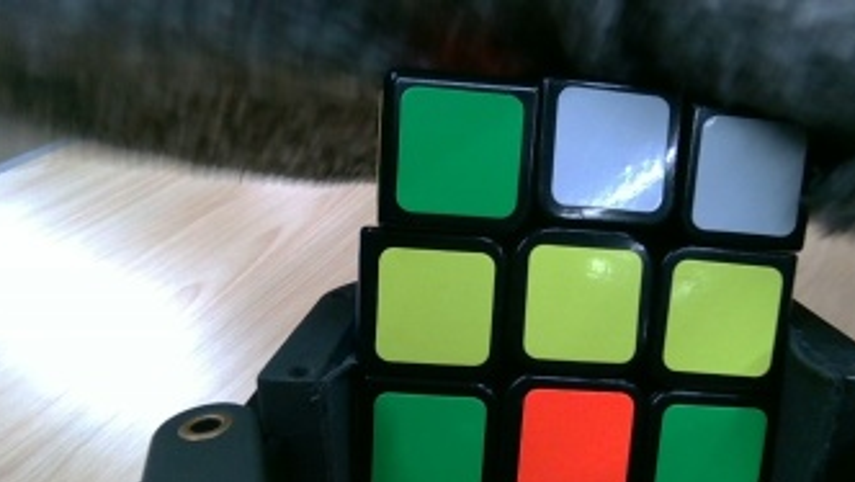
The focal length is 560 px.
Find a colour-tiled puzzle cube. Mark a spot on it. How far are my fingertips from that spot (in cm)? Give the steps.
Where the fingertips would meet: at (539, 346), depth ≈ 11.4 cm
Colour-tiled puzzle cube: at (578, 259), depth ≈ 8.0 cm
Forward = object depth − fingertip depth = 8.0 − 11.4 = -3.4 cm
Right of the fingertips ≈ 0.3 cm
Down from the fingertips ≈ -1.5 cm
Straight-line distance = √(forward² + right² + down²) = √((-3.4)² + 0.3² + (-1.5)²) = 3.7 cm
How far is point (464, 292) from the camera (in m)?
0.081
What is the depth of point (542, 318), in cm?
8.1
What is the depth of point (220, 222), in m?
0.296
